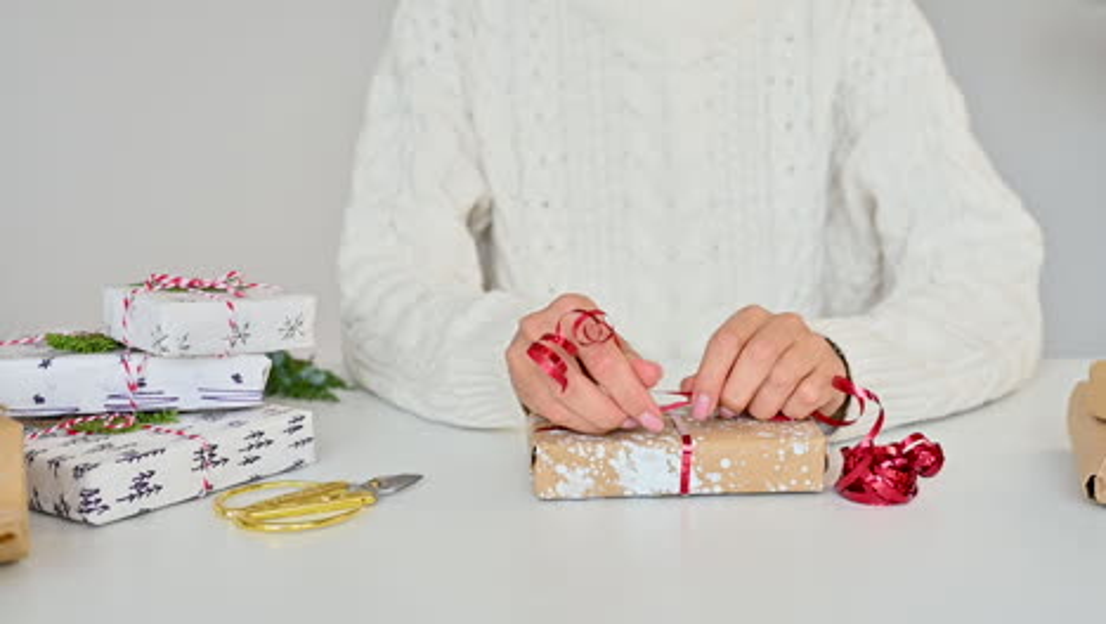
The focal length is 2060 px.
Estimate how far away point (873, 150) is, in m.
1.635
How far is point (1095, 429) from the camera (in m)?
1.205
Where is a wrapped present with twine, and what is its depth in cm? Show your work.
Position in the image: (679, 459)
Edges: (532, 464), (825, 455)
Apparent span = √((825 - 532)² + (464 - 455)²) = 293 px
True span ≈ 17.0 cm
Distance = focal length × true span / apparent span = 2060 × 17.0 / 293 = 119.5 cm
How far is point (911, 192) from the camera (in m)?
1.600
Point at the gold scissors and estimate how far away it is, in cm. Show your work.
Position in the image: (308, 502)
Edges: (218, 514), (421, 478)
Apparent span = √((421 - 218)² + (514 - 478)²) = 206 px
True span ≈ 11.7 cm
Distance = focal length × true span / apparent span = 2060 × 11.7 / 206 = 117.0 cm
